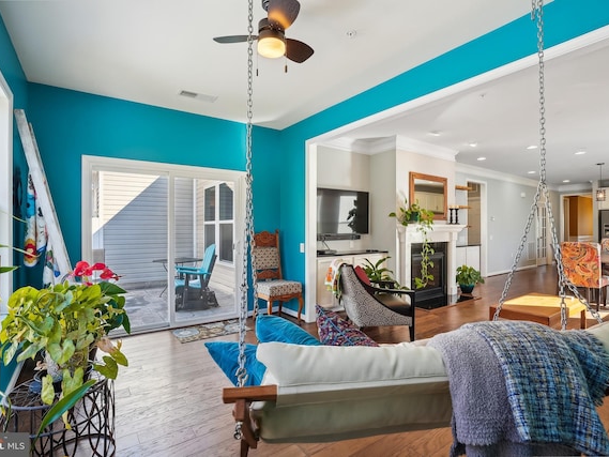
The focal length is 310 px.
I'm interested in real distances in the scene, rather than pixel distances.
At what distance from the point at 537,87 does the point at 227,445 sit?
417cm

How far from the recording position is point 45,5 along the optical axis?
2.10 metres

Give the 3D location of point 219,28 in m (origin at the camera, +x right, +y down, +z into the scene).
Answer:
(-0.64, -1.52, 2.35)

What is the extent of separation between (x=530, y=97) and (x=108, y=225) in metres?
4.96

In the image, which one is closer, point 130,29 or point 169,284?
point 130,29

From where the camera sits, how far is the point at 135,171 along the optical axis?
3.72 meters

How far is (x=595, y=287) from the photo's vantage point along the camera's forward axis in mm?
4487

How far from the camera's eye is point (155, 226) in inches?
152

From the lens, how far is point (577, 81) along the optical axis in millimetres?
3181

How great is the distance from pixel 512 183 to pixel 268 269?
7595mm

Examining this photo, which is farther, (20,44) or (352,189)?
(352,189)

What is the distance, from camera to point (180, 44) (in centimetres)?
254

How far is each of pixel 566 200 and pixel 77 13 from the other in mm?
13687

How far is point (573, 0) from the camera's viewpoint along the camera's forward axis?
6.48 feet

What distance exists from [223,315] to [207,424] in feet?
7.65

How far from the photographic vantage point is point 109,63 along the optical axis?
9.24 feet

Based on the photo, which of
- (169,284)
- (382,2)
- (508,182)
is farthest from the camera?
(508,182)

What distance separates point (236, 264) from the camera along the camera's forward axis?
4.38 m

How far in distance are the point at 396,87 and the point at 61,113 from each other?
11.5ft

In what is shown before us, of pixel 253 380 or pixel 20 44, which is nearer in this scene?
pixel 253 380

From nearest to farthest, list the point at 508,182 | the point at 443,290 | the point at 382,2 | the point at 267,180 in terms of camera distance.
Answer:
1. the point at 382,2
2. the point at 267,180
3. the point at 443,290
4. the point at 508,182

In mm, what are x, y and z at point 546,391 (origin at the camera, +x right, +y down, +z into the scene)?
(608, 409, 802)

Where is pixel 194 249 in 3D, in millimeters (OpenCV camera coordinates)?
(-1461, 282, 4100)
